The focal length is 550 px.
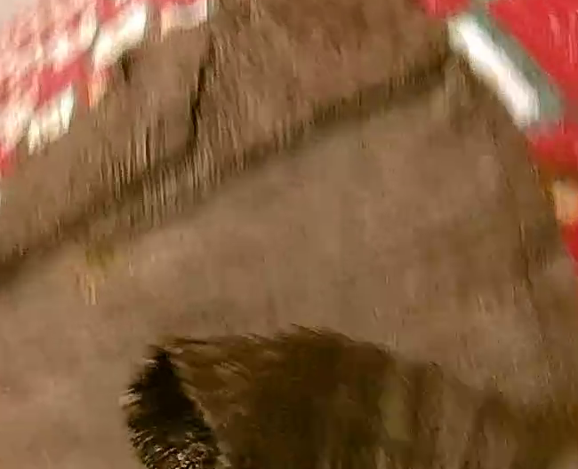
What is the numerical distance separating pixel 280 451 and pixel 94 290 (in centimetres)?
22.5

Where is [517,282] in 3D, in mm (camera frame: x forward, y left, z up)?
(169, -76, -12)

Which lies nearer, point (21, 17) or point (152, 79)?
point (152, 79)

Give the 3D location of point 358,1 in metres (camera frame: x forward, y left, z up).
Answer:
(0.291, -0.043, 0.134)

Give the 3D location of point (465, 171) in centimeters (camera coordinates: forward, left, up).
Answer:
(20.1, -6.8, 2.6)

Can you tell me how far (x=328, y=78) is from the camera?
0.28m

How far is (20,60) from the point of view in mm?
826

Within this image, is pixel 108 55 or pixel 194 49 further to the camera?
pixel 108 55

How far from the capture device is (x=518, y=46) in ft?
0.75

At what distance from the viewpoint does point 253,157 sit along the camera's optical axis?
285mm

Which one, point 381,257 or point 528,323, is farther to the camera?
point 381,257

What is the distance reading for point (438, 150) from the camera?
214 mm

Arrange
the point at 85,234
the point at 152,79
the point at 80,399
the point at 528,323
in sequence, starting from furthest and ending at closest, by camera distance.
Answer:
1. the point at 152,79
2. the point at 85,234
3. the point at 80,399
4. the point at 528,323

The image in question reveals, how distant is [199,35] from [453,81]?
0.821ft

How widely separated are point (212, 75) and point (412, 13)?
0.491 ft

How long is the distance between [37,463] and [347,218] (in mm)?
202

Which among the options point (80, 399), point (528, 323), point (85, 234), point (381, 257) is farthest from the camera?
point (85, 234)

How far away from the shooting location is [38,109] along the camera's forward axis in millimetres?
577

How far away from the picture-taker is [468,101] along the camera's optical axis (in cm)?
22.0

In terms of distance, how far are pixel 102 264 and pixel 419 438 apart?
0.768 feet

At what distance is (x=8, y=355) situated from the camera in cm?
31.7

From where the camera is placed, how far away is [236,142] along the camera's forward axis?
0.980ft

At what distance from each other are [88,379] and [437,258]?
18.3 centimetres
